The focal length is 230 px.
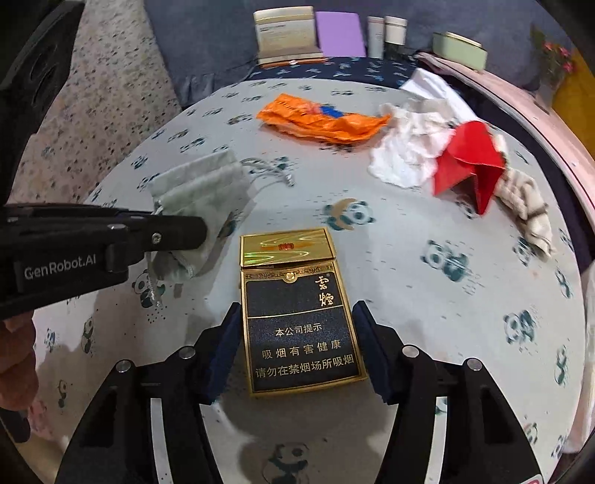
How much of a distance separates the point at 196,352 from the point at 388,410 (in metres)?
0.10

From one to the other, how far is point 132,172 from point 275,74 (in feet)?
1.57

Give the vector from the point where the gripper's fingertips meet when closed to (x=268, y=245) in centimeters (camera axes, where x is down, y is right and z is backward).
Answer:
(-4.0, -1.9, -0.3)

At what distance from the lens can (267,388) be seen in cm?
9.1

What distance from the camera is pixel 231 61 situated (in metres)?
0.61

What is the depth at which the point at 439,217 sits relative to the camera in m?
0.15

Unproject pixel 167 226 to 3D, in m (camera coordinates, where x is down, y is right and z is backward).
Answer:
(-0.011, -0.064, -0.098)

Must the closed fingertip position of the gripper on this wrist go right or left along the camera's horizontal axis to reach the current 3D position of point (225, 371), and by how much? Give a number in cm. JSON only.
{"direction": "left", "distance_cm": 3.0}

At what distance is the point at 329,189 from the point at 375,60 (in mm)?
784

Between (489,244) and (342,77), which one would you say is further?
(342,77)

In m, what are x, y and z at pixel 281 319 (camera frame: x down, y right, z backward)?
(0.033, -0.009, -0.109)

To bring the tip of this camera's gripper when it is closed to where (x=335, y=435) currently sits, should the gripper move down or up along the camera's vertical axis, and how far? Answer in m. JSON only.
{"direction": "down", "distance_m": 0.058}

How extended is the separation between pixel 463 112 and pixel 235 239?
28.9cm

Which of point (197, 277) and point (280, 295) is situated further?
point (197, 277)

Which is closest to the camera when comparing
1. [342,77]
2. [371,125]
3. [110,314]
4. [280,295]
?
[280,295]

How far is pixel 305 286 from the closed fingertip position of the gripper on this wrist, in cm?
2.2

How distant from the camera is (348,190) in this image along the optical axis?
17.8 cm

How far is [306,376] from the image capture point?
0.09m

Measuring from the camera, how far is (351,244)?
15.1cm

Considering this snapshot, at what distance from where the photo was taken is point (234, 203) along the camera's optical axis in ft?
0.49

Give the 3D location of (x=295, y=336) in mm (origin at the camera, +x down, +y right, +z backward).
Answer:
(40, -2, -104)

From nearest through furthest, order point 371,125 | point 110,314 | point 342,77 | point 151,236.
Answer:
point 151,236 → point 110,314 → point 371,125 → point 342,77

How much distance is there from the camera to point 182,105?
2.211 ft

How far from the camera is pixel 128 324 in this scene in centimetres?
13.1

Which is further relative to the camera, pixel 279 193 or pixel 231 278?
pixel 279 193

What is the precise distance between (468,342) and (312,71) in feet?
2.17

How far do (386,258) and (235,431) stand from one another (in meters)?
0.14
